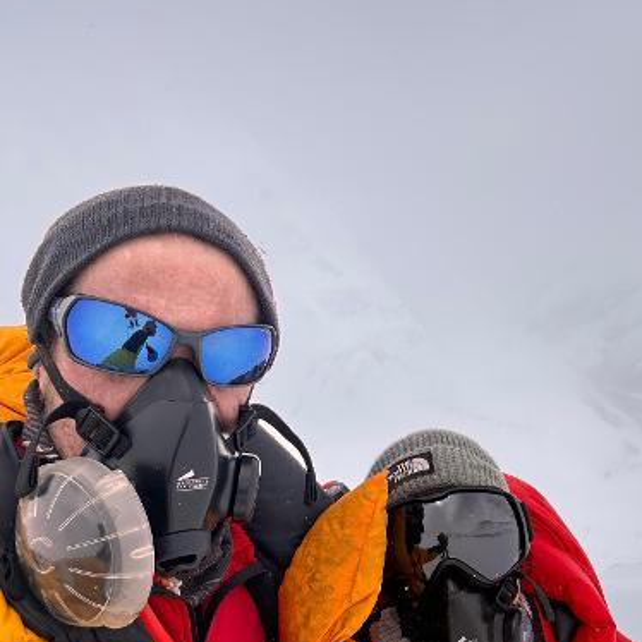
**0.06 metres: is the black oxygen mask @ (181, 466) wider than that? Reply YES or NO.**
YES

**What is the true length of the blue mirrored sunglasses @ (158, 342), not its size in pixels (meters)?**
0.145

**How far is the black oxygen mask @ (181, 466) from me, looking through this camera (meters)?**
0.626

